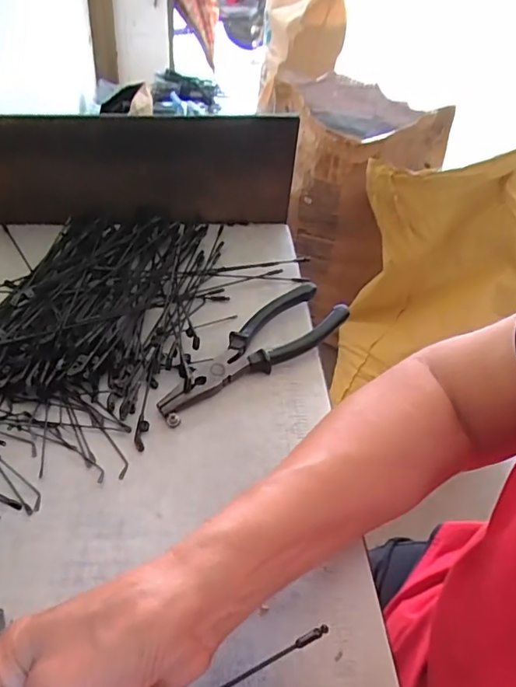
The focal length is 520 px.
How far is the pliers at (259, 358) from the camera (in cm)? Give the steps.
Edge pixels: (157, 409), (344, 303)
Real size parallel to the image plane ≈ 17.4 cm
Apparent size = sqrt((344 - 157)^2 + (409 - 303)^2) = 215 px
Distance = focal length * real size / apparent size = 520 * 17.4 / 215 = 42.1 cm
